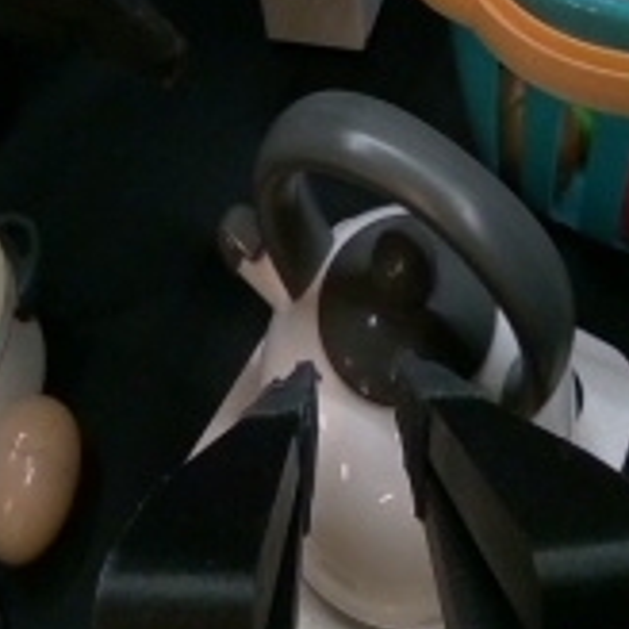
* **closer one (pixel (x=604, y=588), the handle located at (x=496, y=224)):** Pixel (x=604, y=588)
* **measured depth of the kettle lid located at (x=381, y=301):** 184 millimetres
* **range to pixel (x=469, y=358):** 180 millimetres
* **sensor-to-pixel (x=393, y=70) distance:** 403 millimetres
